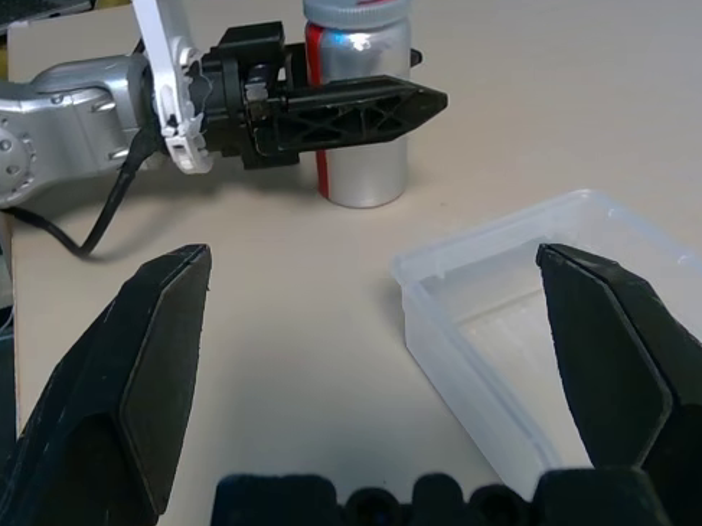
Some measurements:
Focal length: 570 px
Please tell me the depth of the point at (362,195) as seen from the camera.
32.8 cm.
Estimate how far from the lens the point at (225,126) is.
28.0 cm.
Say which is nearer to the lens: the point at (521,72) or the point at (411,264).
The point at (411,264).
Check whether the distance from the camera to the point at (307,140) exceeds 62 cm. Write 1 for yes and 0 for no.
0
